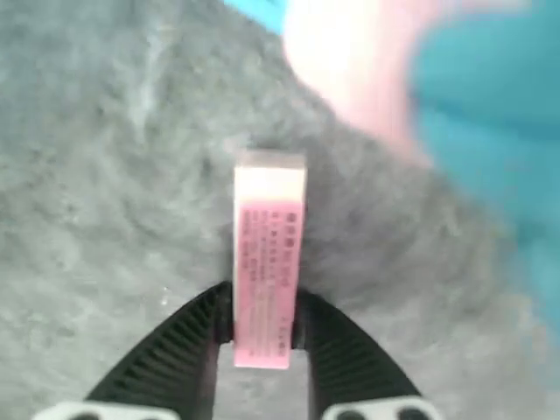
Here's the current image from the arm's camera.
How wide is the pink eraser at 269,185, so I know how far to open the claw?
15mm.
From the camera, how far is the pink eraser at 269,185?
a: 86mm
b: 11mm
c: 22mm
d: 44mm
a
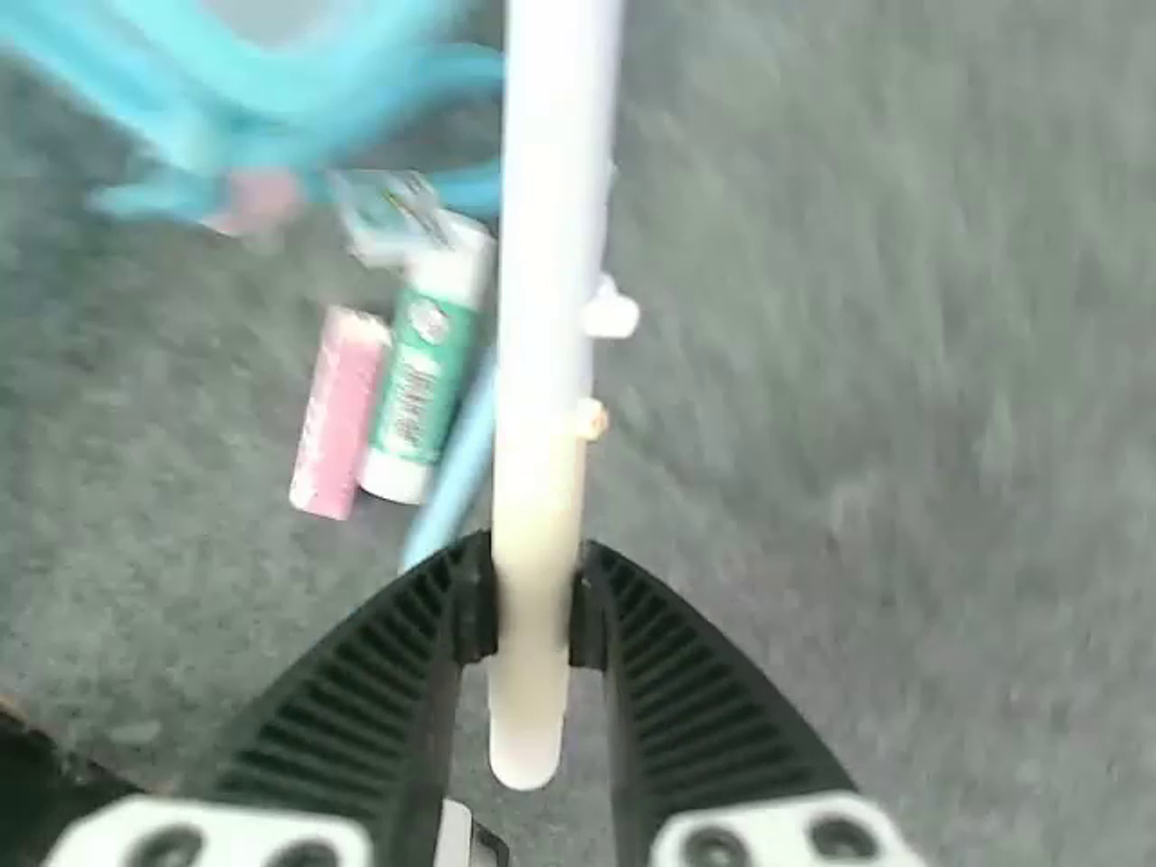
How wide is the glue stick at 436,316, so I know how far to open the claw?
21mm.
From the camera, how far is the pink eraser at 354,338?
a: 430mm
b: 229mm
c: 805mm
d: 1508mm
b
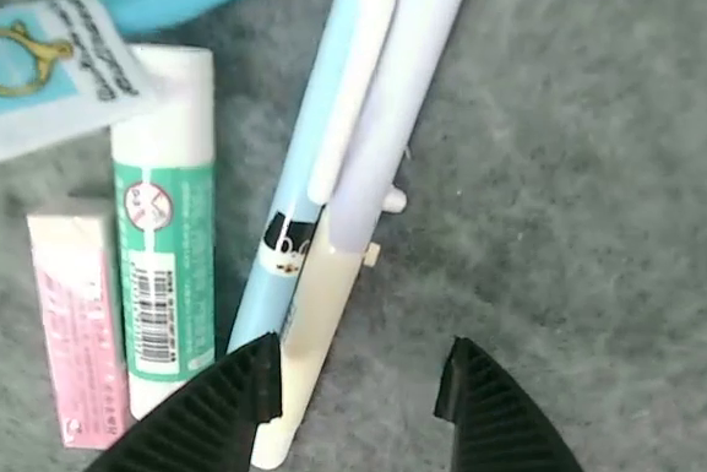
From the camera, how far is the paper tag at 36,75?
a: 47mm
b: 93mm
b
